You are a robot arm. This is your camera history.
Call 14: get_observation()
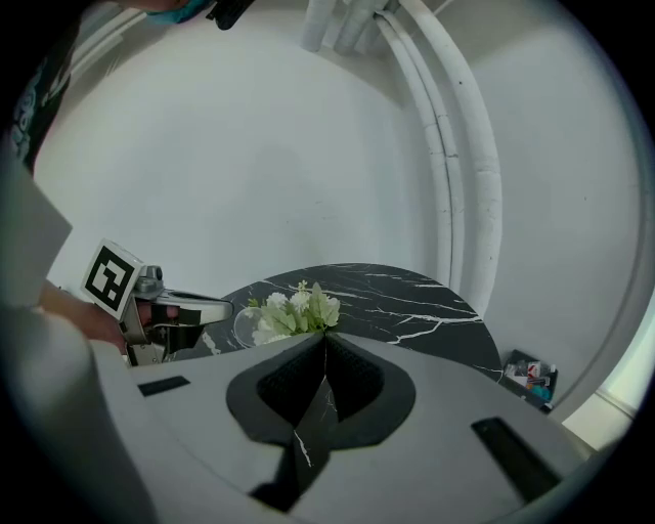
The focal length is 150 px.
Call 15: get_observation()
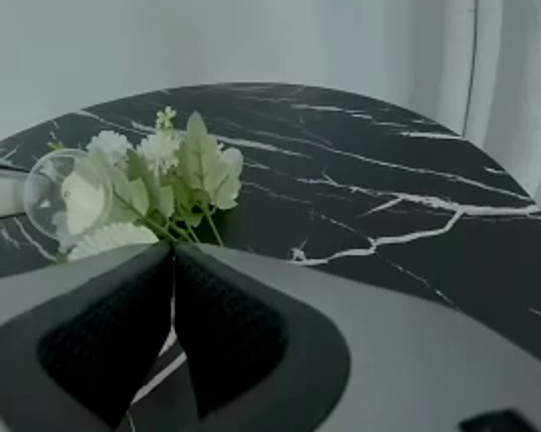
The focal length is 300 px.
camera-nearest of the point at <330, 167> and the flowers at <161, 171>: the flowers at <161, 171>
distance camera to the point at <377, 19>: 700 millimeters
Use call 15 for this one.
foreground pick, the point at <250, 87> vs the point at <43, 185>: the point at <43, 185>
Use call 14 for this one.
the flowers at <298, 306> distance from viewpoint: 280 millimeters
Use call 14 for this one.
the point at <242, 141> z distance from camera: 531 millimeters
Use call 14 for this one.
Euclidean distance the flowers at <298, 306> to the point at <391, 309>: 197 millimeters
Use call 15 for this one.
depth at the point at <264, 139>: 396 millimeters
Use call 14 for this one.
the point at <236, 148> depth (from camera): 533 millimeters
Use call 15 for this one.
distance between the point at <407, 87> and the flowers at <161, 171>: 868 millimeters
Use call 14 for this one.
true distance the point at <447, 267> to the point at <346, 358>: 669 millimeters
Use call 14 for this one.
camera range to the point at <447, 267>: 544 millimeters
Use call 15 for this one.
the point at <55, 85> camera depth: 493 millimeters
